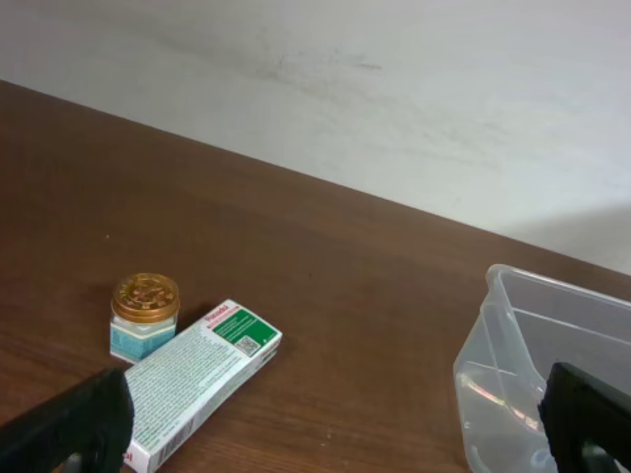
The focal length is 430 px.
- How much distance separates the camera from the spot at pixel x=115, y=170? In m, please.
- I'd estimate 0.505 m.
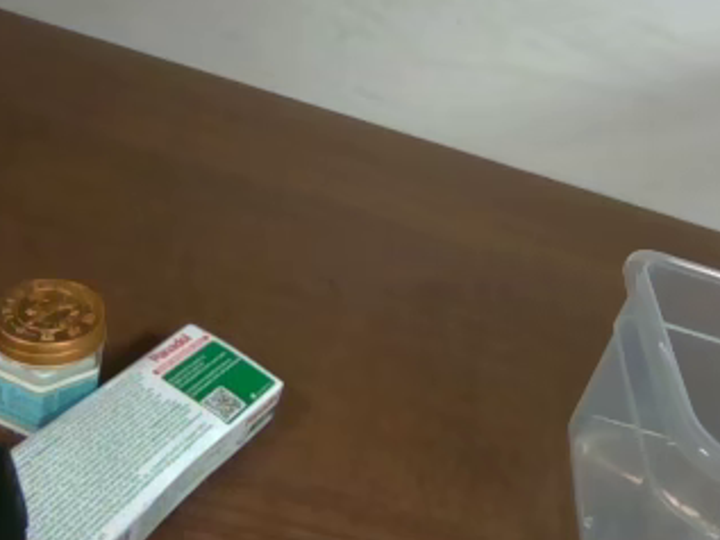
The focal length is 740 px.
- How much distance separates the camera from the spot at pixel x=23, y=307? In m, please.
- I'd estimate 0.272 m.
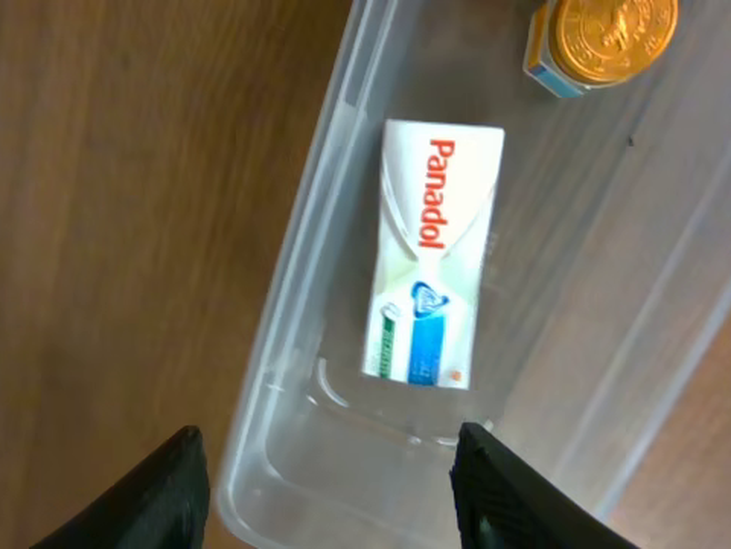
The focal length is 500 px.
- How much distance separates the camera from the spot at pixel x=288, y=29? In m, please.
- I'd estimate 0.246 m.
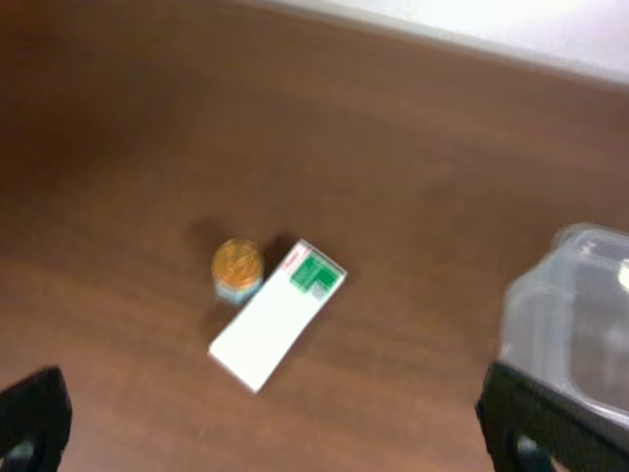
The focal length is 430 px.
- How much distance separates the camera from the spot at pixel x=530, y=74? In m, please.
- I'd estimate 0.536 m.
